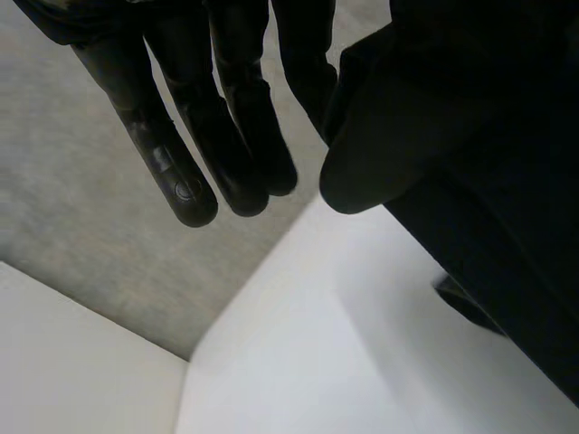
For this image, determine the depth of the spot at (346, 31). Answer in millimetres. Digits only.
490
What distance separates the spot at (345, 241) from the camera? Answer in millimetres. Digits only.
375
From this vantage point, how far off is the spot at (56, 124)? Answer in millimetres. Digits only.
472
I'd like the distance from the camera to the spot at (474, 420). Answer in millimetres. Digits only.
157
